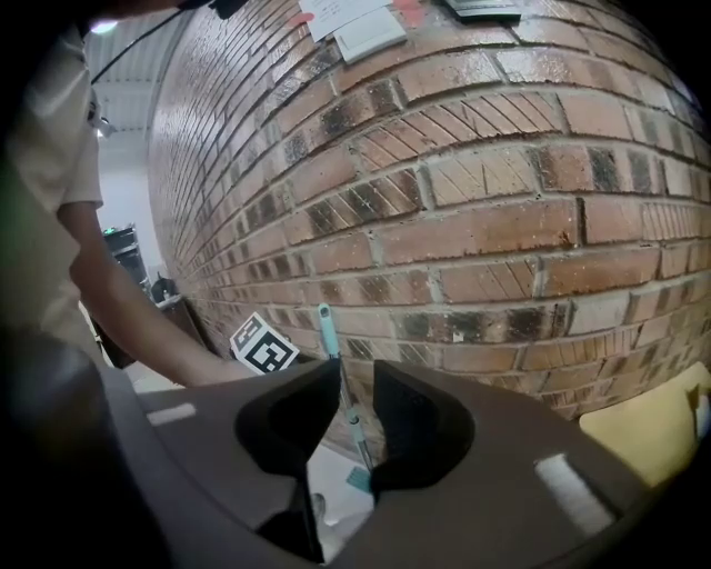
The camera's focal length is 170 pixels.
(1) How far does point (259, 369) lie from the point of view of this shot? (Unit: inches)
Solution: 7.8 in
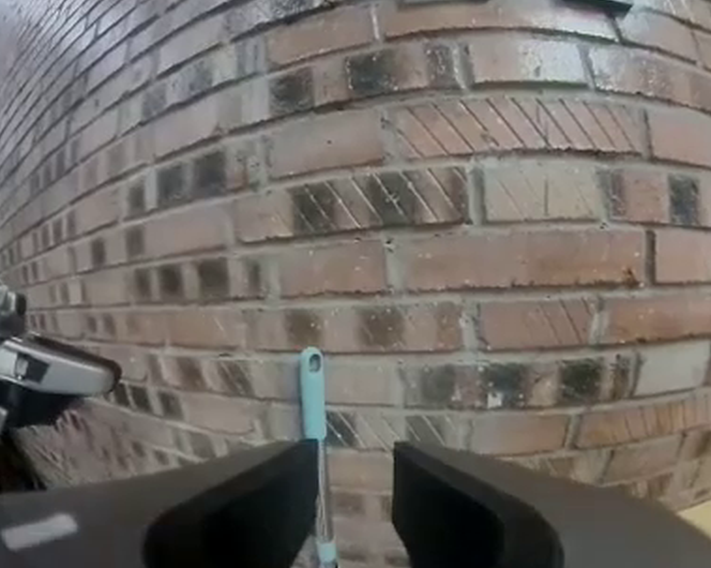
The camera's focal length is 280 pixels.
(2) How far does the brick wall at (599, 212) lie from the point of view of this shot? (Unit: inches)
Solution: 8.2 in
